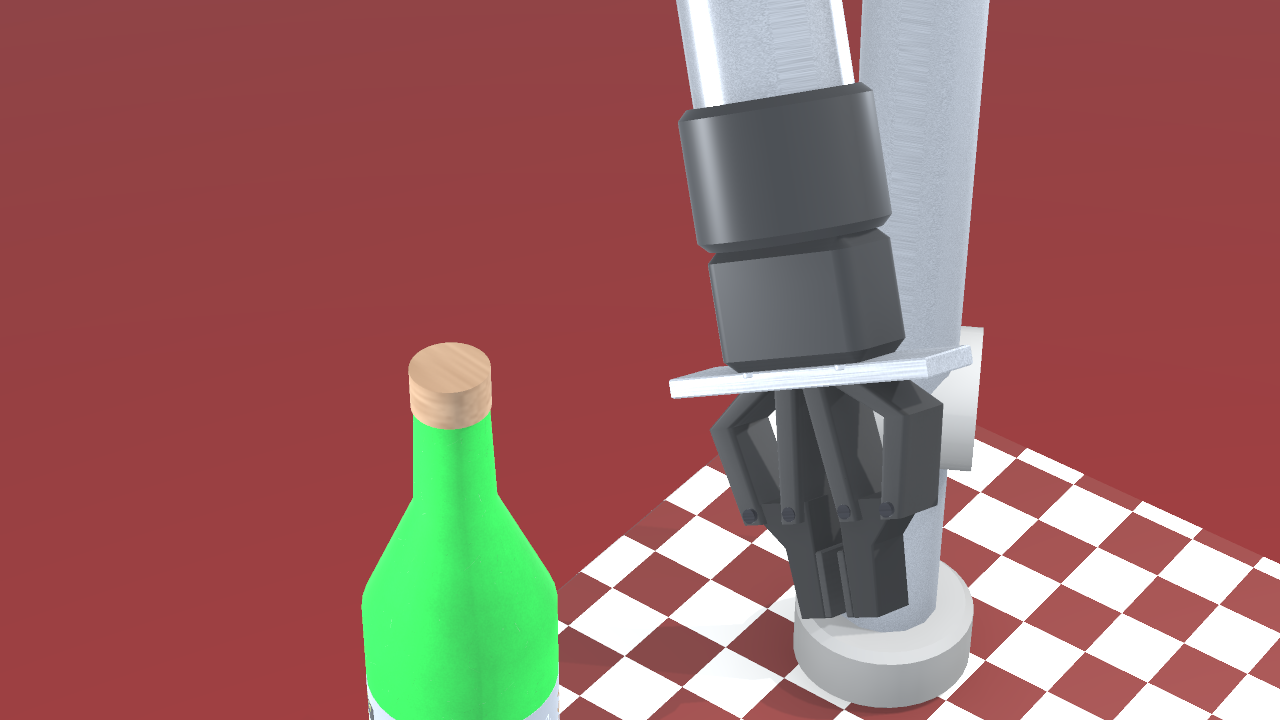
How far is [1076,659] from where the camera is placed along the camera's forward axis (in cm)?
142.5

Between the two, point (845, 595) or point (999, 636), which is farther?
point (999, 636)

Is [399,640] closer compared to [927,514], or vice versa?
[399,640]

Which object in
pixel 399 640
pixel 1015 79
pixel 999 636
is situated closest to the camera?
pixel 399 640

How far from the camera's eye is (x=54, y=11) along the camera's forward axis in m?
3.446

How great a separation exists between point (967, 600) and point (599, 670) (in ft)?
0.571

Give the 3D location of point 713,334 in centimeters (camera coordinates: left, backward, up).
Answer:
(-7.2, -297.6, 2.5)

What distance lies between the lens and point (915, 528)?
4.434ft

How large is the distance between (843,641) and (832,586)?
1.572 feet

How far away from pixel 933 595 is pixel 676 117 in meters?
1.926

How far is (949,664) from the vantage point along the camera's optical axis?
1392mm

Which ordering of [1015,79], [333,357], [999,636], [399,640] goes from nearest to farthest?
[399,640] < [999,636] < [333,357] < [1015,79]

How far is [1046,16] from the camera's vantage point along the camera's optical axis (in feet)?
11.308

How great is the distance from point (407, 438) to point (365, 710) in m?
0.361

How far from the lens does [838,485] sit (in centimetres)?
89.4

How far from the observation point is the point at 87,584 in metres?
2.686

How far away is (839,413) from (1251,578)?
2.059ft

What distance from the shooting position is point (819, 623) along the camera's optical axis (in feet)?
4.568

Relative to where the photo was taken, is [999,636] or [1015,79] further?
[1015,79]

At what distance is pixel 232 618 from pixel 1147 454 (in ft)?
2.818

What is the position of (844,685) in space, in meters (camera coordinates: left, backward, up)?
(-0.094, -1.391, -0.149)

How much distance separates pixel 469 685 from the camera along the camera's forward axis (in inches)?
45.52

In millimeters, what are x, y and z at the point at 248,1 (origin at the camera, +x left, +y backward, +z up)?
(446, -3465, 408)
